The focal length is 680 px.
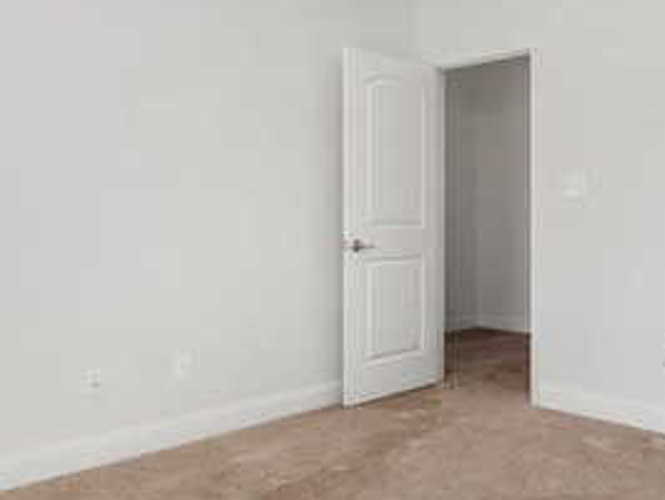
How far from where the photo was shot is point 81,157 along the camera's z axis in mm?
3098

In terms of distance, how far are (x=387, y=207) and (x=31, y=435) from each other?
2.09 metres

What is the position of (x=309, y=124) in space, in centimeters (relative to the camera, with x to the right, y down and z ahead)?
(-9, -70, 386)

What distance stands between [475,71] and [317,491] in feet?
16.0

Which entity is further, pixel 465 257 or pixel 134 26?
pixel 465 257

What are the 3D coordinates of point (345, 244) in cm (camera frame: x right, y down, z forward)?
(10, -3, 386)

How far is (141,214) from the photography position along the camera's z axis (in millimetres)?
3261

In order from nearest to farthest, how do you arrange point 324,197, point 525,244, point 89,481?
point 89,481 < point 324,197 < point 525,244

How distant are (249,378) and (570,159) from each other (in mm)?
2046

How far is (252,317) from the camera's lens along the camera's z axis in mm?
3642

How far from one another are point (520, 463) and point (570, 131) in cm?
176

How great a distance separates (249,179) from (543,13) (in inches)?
72.4

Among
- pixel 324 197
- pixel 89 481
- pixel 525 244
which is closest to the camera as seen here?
pixel 89 481

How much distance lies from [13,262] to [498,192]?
15.0 feet

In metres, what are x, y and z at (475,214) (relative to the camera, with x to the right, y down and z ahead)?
(1.44, -0.35, 6.60)

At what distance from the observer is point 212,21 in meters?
3.47

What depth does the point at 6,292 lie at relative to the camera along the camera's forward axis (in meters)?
2.93

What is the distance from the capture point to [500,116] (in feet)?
21.1

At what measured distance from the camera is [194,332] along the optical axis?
3435 millimetres

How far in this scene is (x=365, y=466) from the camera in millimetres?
2925

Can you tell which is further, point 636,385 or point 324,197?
point 324,197

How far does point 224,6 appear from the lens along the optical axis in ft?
11.5
